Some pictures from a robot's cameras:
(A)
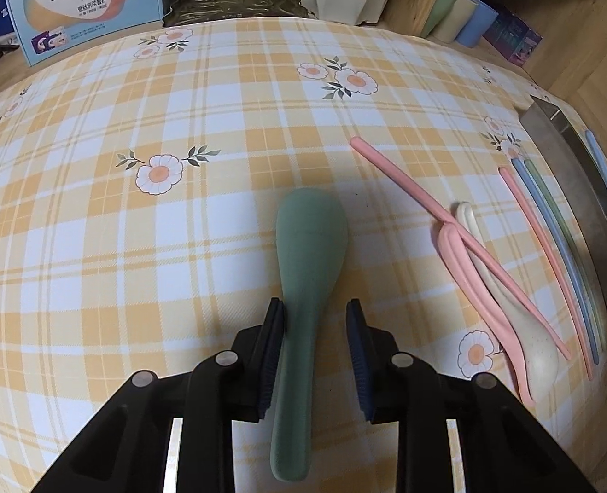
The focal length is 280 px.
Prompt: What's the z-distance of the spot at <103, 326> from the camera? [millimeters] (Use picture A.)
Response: ~114 millimetres

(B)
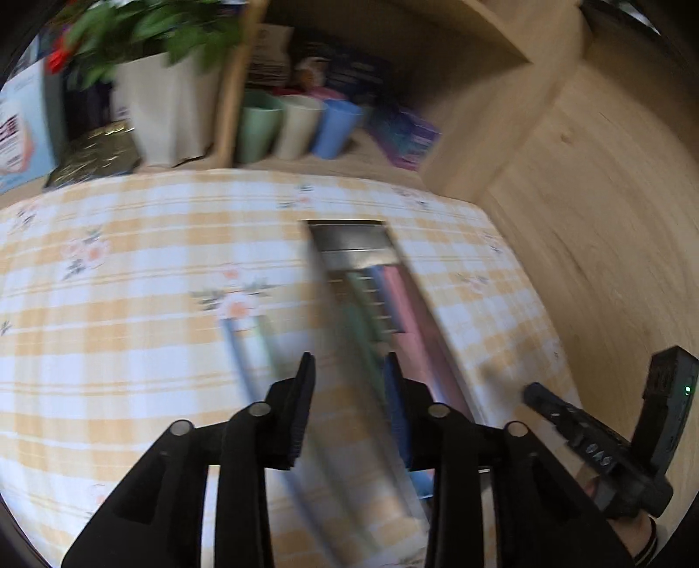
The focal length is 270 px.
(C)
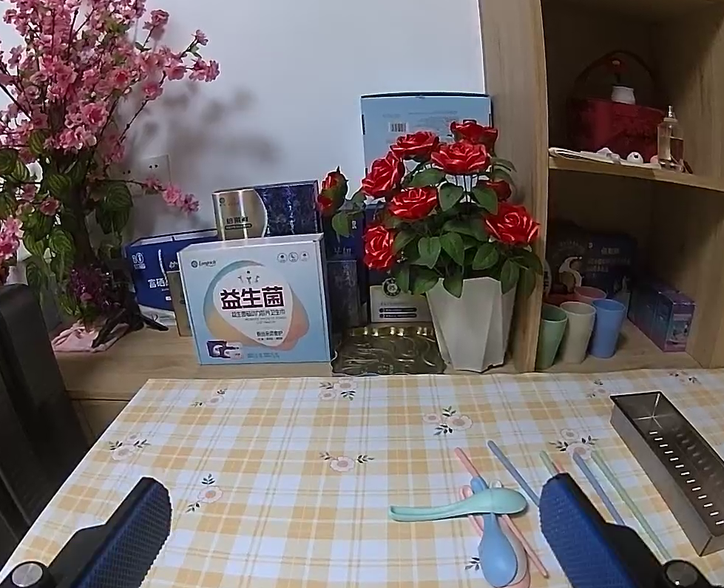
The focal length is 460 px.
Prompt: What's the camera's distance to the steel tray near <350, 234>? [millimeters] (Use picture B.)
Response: ~280 millimetres

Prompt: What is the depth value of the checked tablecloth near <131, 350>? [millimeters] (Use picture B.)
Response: ~158 millimetres

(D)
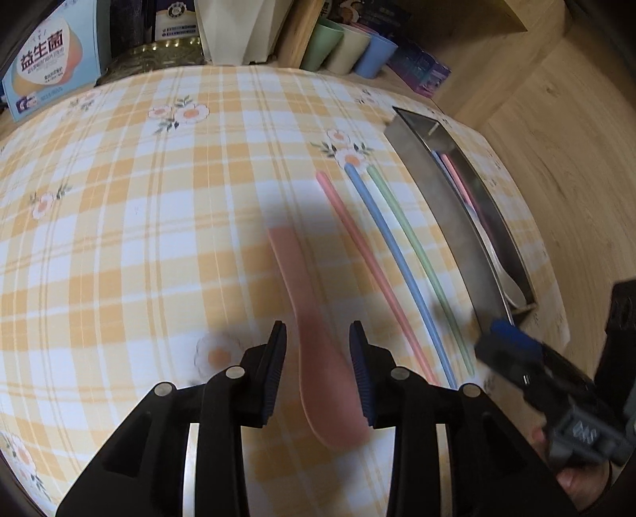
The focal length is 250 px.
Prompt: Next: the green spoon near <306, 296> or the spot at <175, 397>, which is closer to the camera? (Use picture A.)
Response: the spot at <175, 397>

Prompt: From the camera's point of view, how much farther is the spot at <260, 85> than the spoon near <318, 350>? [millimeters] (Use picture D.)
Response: ~94 millimetres

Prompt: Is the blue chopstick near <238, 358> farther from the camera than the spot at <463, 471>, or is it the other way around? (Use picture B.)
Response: the blue chopstick near <238, 358>

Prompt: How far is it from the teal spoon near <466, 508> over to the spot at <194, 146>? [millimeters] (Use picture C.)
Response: ~983 millimetres

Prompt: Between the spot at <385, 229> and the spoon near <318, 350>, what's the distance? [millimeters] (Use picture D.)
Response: ~116 millimetres

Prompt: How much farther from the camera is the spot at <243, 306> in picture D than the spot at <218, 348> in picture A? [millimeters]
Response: 21 millimetres

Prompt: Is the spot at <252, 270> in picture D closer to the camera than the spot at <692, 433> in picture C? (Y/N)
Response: Y

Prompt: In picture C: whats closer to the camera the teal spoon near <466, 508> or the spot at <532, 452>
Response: the teal spoon near <466, 508>

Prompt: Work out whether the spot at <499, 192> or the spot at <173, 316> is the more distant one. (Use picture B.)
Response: the spot at <499, 192>

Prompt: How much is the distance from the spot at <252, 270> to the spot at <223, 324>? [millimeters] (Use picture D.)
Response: ~39 millimetres

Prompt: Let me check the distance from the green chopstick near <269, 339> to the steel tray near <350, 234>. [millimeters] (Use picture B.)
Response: ~138 millimetres

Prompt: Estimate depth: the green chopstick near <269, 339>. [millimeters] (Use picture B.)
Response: ~212 millimetres

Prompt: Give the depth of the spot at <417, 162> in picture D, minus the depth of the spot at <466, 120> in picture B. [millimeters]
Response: -175 millimetres

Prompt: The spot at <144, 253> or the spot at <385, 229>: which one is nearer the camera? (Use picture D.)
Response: the spot at <144, 253>

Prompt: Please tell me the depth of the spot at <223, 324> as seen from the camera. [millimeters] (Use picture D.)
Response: ~134 millimetres

